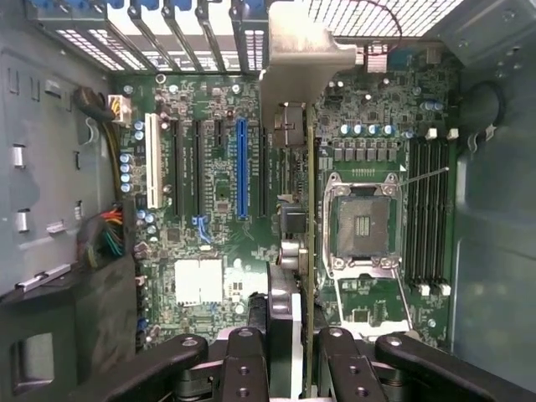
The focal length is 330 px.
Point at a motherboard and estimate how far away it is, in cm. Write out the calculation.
Location: (209, 177)
Endpoints: (134, 198), (453, 198)
Size in the image = 453 - 134 = 319 px
Real size ≈ 30.6 cm
Depth = focal length · real size / size in the image = 330 · 30.6 / 319 = 31.7 cm
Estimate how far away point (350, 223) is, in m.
0.317
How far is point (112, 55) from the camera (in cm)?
25.5
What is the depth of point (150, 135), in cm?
29.6
